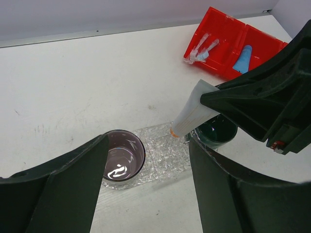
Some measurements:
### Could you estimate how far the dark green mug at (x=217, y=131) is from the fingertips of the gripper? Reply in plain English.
Distance from the fingertips to the dark green mug at (x=217, y=131): 13 inches.

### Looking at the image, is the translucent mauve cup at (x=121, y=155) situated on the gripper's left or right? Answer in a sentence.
Measured against the claw, the translucent mauve cup at (x=121, y=155) lies left.

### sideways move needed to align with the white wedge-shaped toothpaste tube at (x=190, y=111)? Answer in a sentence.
The side-to-side move that centers the gripper on the white wedge-shaped toothpaste tube at (x=190, y=111) is 2 inches to the right.

